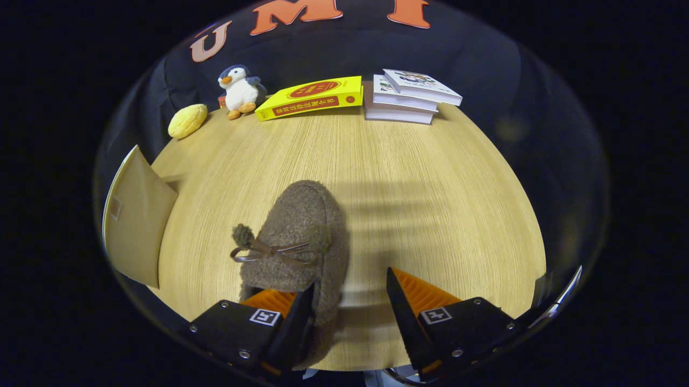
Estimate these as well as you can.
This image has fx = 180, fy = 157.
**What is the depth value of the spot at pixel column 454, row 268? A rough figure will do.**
~17 cm.

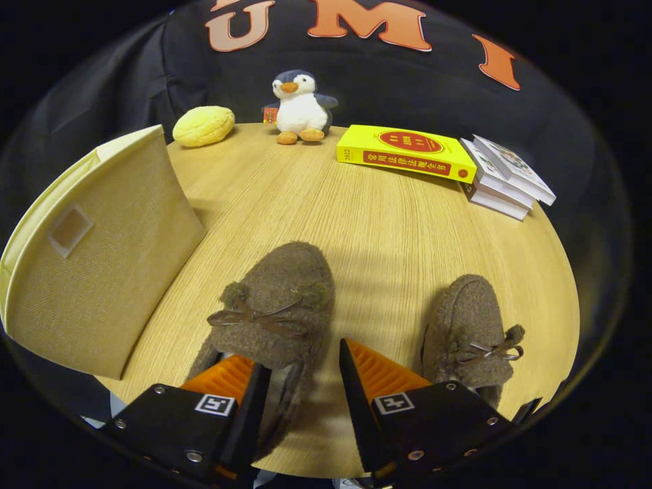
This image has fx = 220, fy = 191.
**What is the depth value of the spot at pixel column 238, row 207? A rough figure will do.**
~32 cm.

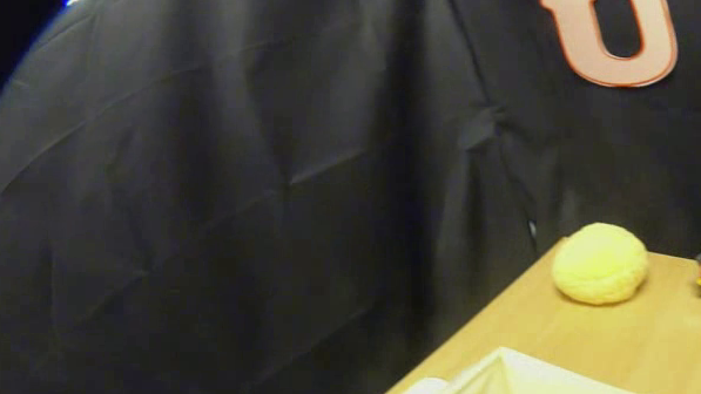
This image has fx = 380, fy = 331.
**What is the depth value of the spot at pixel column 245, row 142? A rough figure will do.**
~88 cm.

